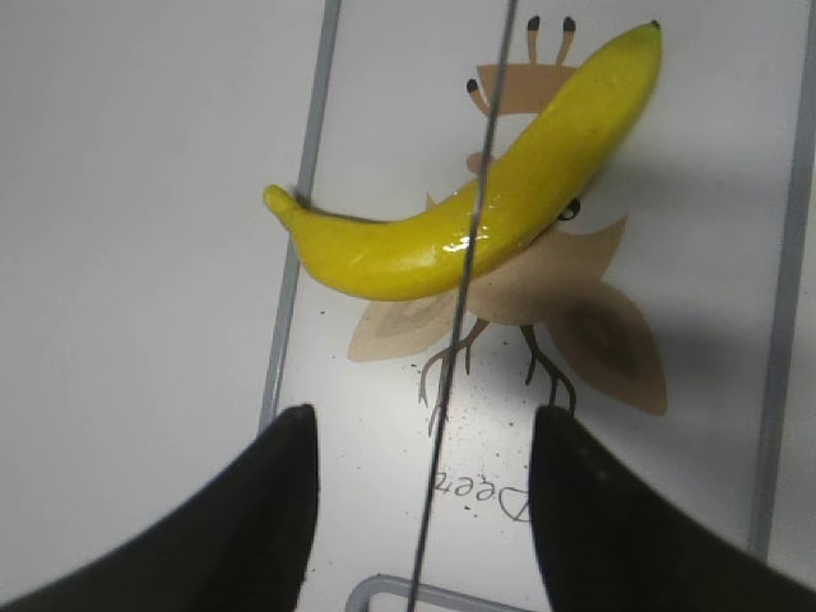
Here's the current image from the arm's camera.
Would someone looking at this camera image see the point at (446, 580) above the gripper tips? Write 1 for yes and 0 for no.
0.
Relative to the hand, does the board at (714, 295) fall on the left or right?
Right.
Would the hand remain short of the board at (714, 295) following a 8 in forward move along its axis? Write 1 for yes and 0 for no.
0
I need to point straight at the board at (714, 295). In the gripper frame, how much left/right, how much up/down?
4.9 in to the right and 0.9 in down.
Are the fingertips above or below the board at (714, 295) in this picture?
Below.
